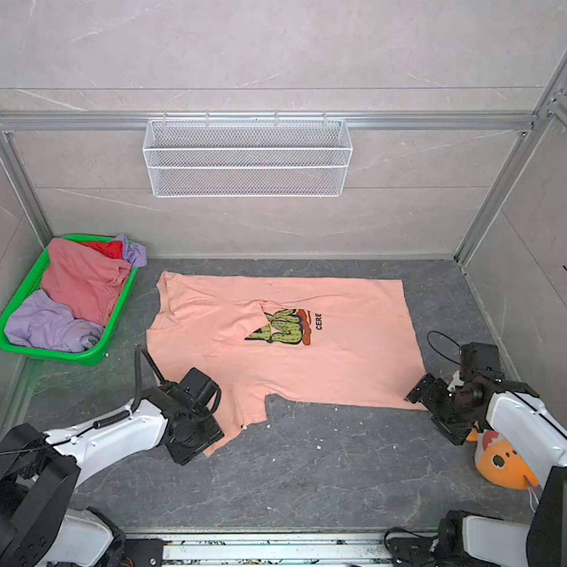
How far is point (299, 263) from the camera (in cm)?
122.3
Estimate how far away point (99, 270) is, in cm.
103.4
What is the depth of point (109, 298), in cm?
104.0
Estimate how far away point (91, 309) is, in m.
1.057
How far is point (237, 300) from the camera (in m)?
1.130
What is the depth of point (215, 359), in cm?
101.4
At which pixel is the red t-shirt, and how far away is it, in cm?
(114, 249), 107.7 cm
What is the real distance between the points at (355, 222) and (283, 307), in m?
0.317
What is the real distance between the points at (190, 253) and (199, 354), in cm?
38.3
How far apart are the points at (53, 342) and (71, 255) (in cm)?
23.2
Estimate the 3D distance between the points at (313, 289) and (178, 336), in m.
0.390
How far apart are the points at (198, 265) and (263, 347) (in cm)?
33.6
